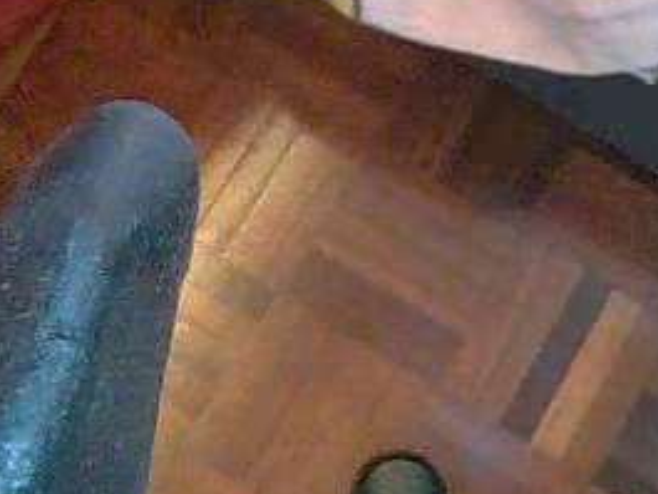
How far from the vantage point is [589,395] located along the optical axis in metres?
0.675

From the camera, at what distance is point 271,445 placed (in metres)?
0.676

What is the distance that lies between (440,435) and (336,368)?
81 mm

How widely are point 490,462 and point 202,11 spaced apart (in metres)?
0.358

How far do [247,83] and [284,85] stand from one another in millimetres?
25

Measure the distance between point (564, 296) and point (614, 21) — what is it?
0.346m

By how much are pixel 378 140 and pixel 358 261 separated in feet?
0.272

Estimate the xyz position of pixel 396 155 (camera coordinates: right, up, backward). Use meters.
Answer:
(0.045, 0.063, -0.678)

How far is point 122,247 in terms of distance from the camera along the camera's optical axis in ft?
0.253

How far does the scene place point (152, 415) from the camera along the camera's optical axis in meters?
0.090

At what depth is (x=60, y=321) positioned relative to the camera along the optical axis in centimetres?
6.8

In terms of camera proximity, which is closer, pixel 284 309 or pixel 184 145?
pixel 184 145

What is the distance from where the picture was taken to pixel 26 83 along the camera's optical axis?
2.236 feet

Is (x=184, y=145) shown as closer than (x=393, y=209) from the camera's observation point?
Yes

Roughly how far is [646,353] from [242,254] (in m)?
0.278

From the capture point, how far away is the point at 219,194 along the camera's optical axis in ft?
2.231

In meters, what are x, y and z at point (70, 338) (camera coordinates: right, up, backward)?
(-0.017, -0.006, -0.067)

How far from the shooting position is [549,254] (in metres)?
0.676

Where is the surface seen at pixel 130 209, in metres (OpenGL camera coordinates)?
(-0.016, 0.003, -0.082)

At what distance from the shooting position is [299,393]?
677 mm
